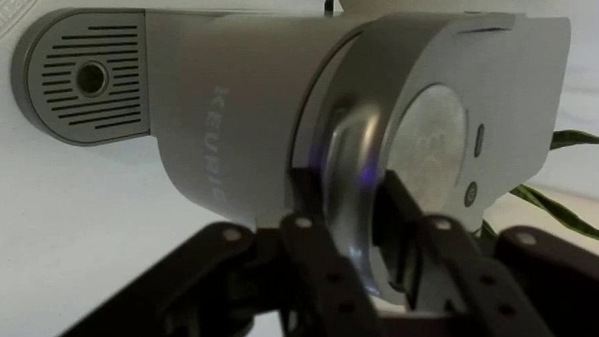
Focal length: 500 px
(1) Using depth, how far is the surface at (580, 61) from the surface at (114, 23)? Tell me briefly.
Solution: I get 729 millimeters.
(2) Quick one: depth of the surface at (213, 243)? Tell me briefly.
Solution: I'd estimate 115 millimeters.
(3) How far apart are the shiny silver lid handle @ (355, 147) and the surface at (321, 93) in real space, point to point? Tell me briefly. If something is missing from the image, reply 'missing'.
Solution: Straight line: 24 millimeters.
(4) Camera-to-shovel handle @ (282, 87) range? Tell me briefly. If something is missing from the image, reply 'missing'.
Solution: missing
